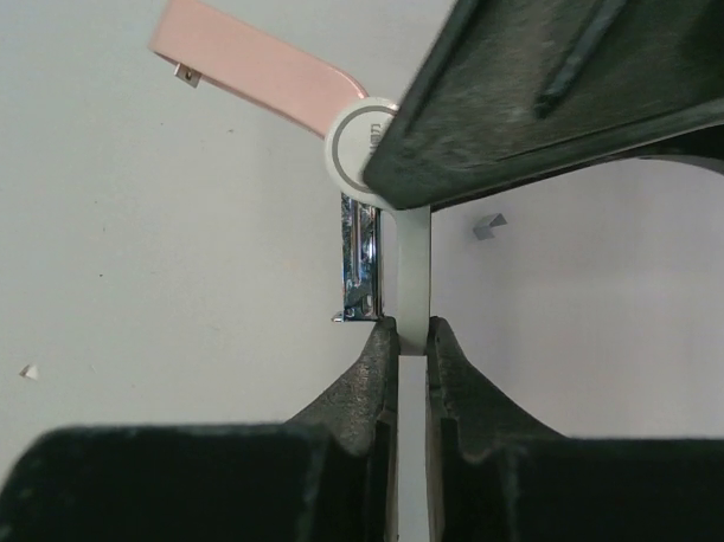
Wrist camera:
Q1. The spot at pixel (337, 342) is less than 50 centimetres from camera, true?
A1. yes

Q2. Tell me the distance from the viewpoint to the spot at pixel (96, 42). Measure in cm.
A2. 20.5 centimetres

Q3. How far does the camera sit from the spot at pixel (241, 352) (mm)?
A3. 218 millimetres

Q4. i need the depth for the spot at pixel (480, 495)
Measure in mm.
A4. 37 millimetres

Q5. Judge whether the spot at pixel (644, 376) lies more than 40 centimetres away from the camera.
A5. no

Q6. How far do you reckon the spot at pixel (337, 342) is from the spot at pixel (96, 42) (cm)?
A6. 15.2 centimetres

